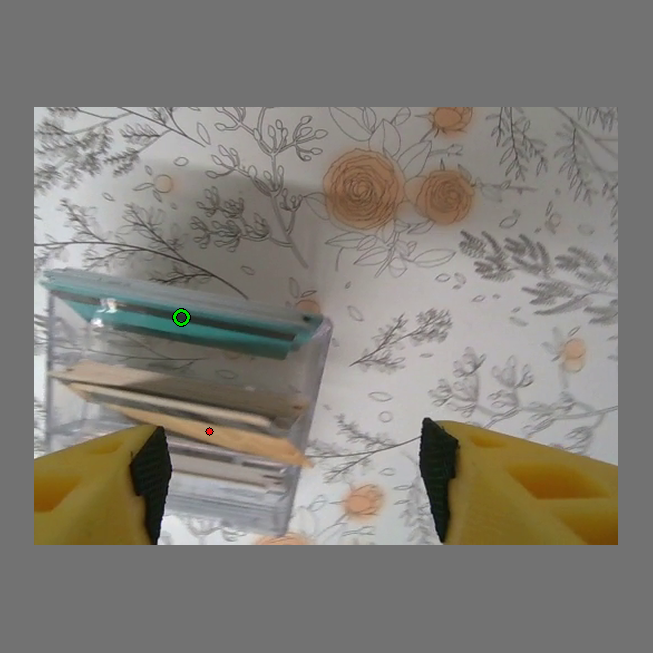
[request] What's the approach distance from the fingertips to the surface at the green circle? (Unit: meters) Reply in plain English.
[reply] 0.058 metres.
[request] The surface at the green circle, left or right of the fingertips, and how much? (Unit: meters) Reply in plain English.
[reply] Just about 0.037 metres left.
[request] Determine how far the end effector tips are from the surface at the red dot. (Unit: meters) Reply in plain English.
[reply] 0.086 metres, roughly.
